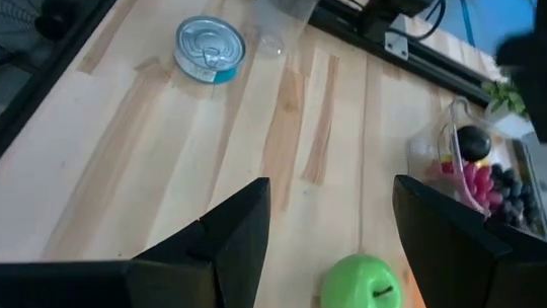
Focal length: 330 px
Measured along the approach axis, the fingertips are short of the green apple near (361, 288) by 14.5 centimetres.
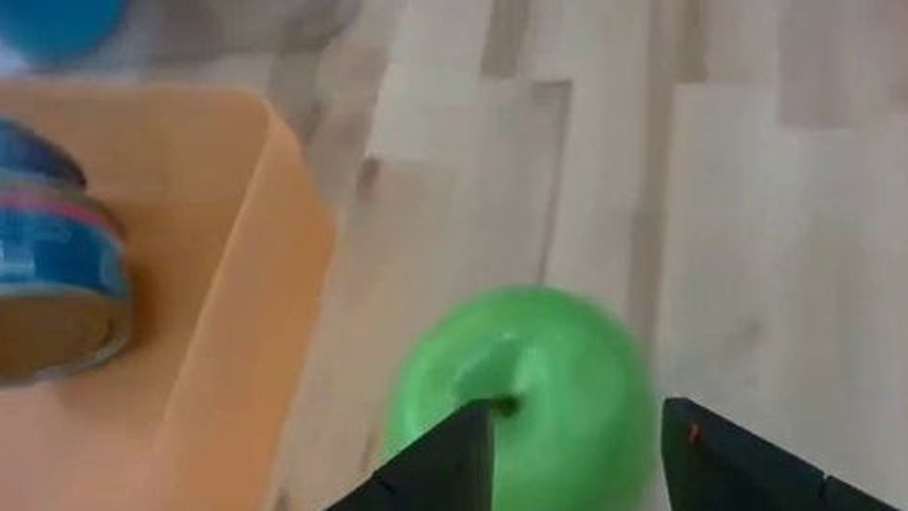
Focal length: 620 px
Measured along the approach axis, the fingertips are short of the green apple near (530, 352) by 5.1 centimetres.
